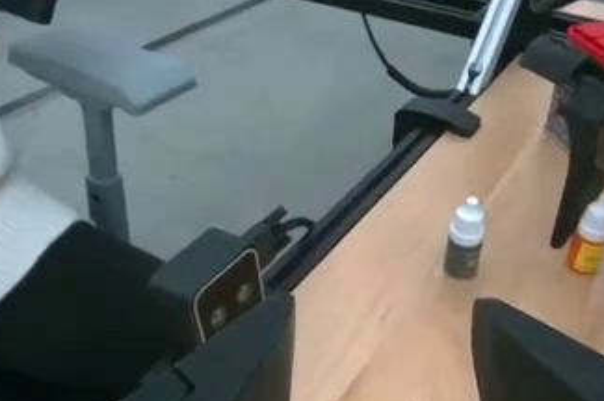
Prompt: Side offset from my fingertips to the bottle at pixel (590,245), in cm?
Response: Probably 12.5 cm to the right.

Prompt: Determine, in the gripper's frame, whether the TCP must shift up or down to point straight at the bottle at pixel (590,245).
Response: It's down.

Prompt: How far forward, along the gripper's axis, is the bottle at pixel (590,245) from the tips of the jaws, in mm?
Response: That'd be 203 mm.

